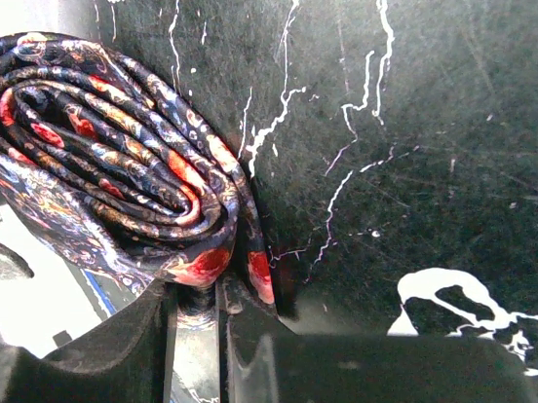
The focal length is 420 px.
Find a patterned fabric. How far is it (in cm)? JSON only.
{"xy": [113, 168], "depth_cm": 12.9}
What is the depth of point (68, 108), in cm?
13.1
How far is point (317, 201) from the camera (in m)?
0.104
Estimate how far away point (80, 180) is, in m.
0.125
